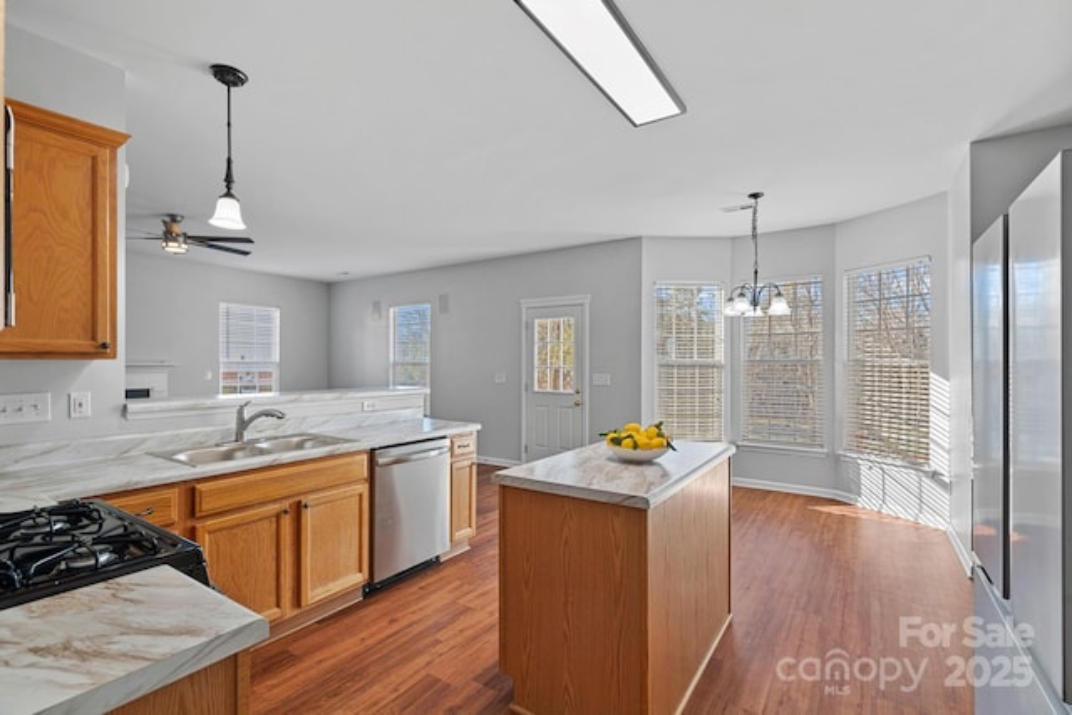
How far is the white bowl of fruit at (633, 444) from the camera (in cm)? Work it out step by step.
Opposite edges: (612, 455), (669, 434)
Actual span: about 26.0 cm
Span in the image = sqrt((669 - 612)^2 + (455 - 434)^2) = 61 px
Focal length: about 520 px
Distance from the camera = focal length * actual span / span in the image = 520 * 26.0 / 61 = 221.6 cm
